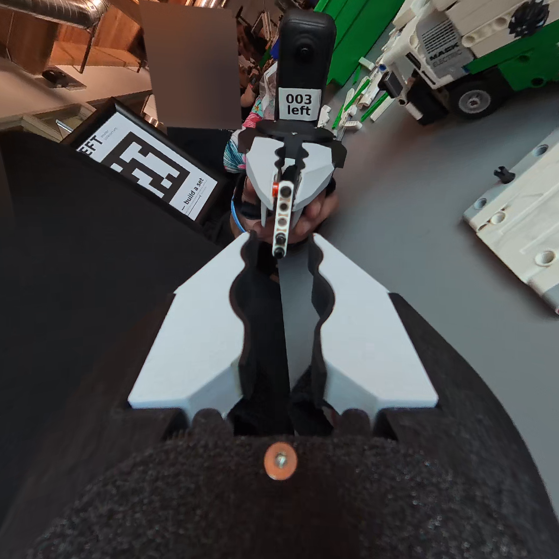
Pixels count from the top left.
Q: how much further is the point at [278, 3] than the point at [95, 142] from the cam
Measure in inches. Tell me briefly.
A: About 60.1 inches further away.
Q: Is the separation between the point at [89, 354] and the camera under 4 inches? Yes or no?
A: No
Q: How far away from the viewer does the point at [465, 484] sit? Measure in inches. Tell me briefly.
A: Around 1.9 inches.
